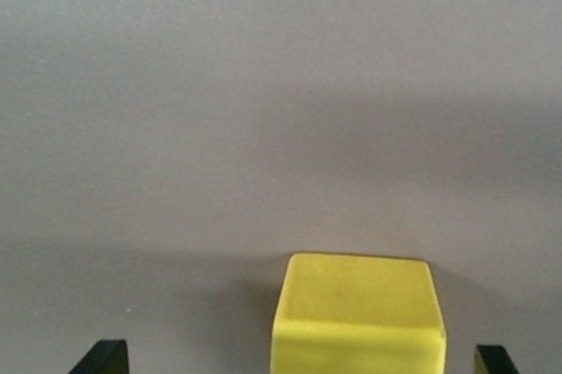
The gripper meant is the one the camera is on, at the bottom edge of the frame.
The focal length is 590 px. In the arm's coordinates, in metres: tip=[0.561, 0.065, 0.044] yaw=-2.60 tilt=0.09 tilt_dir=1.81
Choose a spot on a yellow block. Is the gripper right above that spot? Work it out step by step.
Yellow block: at (360, 333)
Spot straight below the gripper: (306, 359)
Gap right in the image ≈ 0.015 m
Gap up in the image ≈ 0.009 m
Image right, in the arm's axes = (cos(yaw), sin(yaw)) = (cos(-2.60), sin(-2.60)) = (-0.857, -0.516)
Image up, in the arm's axes = (-sin(yaw), cos(yaw)) = (0.516, -0.857)
Move = gap right × image right + gap up × image up = 0.015 × (-0.857, -0.516) + 0.009 × (0.516, -0.857) = (-0.008, -0.015) m
Goal = tip + move = (0.561, 0.065) + (-0.008, -0.015) = (0.553, 0.050) m
Length of the move = √((-0.008)² + (-0.015)²) = 0.017 m
Lined up (within 0.02 m)? 0.017 < 0.02, so yes
